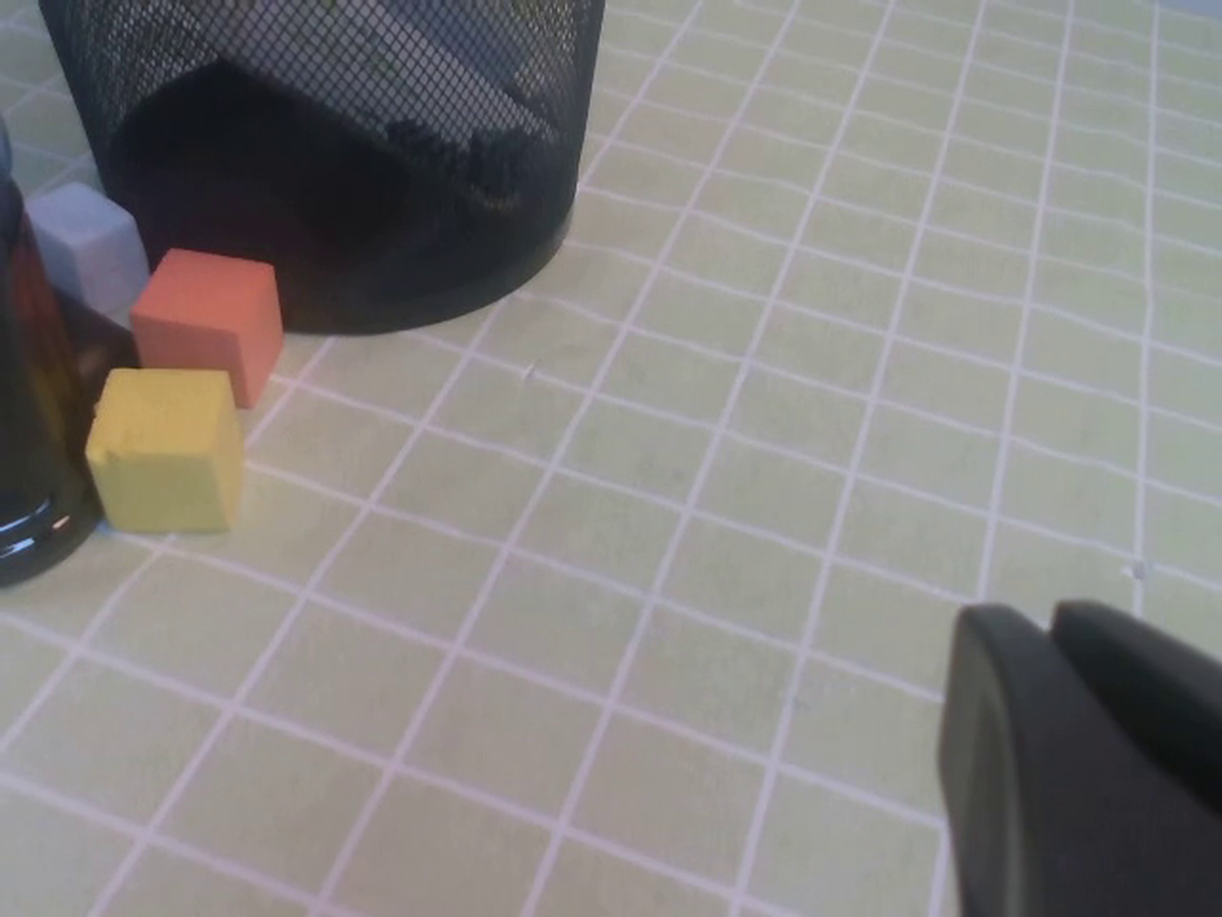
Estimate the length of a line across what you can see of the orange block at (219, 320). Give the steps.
Real span ≈ 5.1 cm
Edges: (145, 288), (281, 348)
Span in pixels = √((281 - 145)² + (348 - 288)²) = 149 px
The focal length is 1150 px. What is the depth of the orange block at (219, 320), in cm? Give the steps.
Depth = focal length · real span / span in pixels = 1150 · 5.1 / 149 = 39.4 cm
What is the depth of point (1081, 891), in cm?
7.3
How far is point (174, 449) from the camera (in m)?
0.342
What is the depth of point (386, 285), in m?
0.430
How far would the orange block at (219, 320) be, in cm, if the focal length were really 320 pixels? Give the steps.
Depth = focal length · real span / span in pixels = 320 · 5.1 / 149 = 11.0 cm
